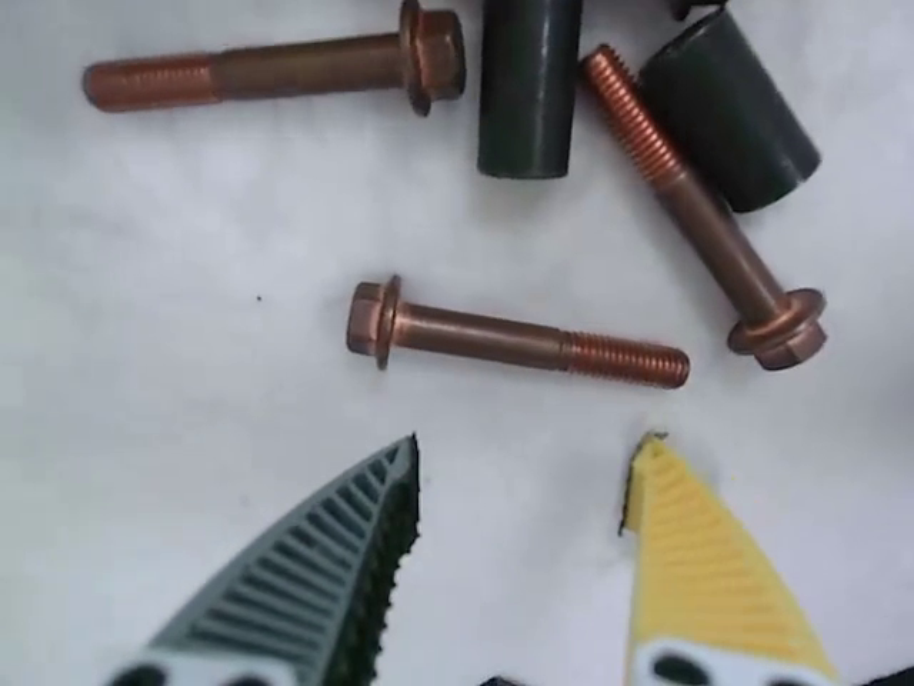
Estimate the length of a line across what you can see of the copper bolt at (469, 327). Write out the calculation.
Actual span ≈ 6.0 cm
Endpoints: (349, 319), (627, 339)
Apparent span = √((627 - 349)² + (339 - 319)²) = 279 px
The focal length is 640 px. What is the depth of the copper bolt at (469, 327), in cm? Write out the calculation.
Distance from the camera = focal length × actual span / apparent span = 640 × 6.0 / 279 = 13.8 cm
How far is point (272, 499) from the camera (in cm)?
16.1
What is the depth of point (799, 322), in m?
0.129
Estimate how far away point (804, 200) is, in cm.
13.4
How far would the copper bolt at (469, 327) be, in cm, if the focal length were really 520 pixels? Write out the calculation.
Distance from the camera = focal length × actual span / apparent span = 520 × 6.0 / 279 = 11.2 cm
